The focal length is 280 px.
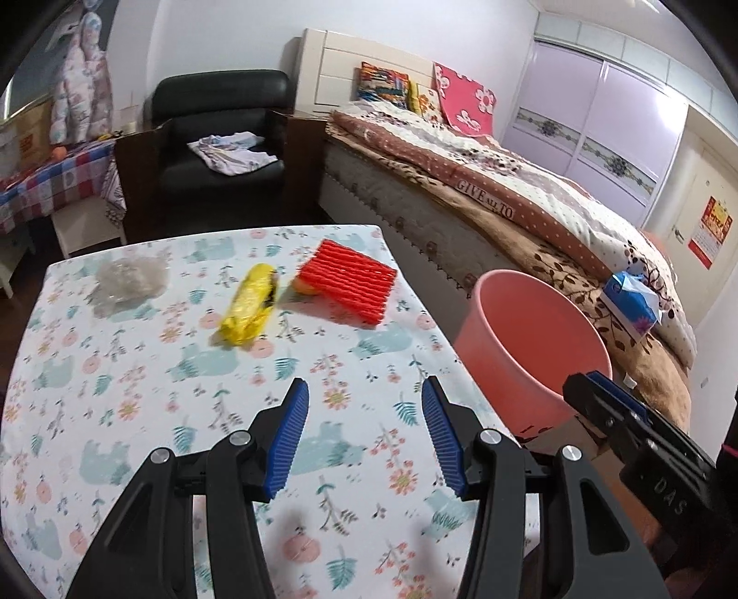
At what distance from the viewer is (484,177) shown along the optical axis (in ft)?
2.120

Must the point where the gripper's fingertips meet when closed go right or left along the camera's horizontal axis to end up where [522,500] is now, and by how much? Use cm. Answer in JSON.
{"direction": "right", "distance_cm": 3.8}

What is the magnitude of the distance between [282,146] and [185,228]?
54.2 cm

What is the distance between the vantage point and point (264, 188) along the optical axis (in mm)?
1058

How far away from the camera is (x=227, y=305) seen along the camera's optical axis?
26.4cm

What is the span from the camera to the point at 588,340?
1.053 ft

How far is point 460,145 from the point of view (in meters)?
0.873

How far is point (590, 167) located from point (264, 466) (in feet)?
9.976

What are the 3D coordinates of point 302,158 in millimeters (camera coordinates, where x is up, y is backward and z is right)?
(676, -1091, -282)

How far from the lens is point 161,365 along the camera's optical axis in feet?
0.652

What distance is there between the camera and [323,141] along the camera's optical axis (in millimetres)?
1081

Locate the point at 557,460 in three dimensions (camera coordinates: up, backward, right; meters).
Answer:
(-0.044, -0.062, 0.057)

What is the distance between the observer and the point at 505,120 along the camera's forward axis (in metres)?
2.260

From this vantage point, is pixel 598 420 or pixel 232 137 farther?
pixel 232 137

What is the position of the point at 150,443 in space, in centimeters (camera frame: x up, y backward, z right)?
(-9.8, -14.9, -16.2)

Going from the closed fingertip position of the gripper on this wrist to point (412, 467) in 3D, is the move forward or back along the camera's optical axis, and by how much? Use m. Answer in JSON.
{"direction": "forward", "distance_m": 0.058}

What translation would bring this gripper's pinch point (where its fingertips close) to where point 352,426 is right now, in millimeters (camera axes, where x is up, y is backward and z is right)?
(-53, -75, -11)

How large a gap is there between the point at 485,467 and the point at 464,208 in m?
0.685

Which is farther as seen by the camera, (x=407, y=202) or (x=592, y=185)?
(x=592, y=185)

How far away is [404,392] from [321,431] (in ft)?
0.264

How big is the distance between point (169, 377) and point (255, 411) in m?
0.085

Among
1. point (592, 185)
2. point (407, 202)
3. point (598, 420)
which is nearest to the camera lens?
point (598, 420)

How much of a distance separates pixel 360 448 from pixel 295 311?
0.492 ft

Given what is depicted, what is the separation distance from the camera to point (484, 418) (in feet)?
0.734

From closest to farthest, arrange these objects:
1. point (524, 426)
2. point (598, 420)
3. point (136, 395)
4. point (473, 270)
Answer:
1. point (598, 420)
2. point (136, 395)
3. point (524, 426)
4. point (473, 270)

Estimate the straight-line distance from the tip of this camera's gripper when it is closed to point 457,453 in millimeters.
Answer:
63

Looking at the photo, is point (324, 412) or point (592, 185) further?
point (592, 185)
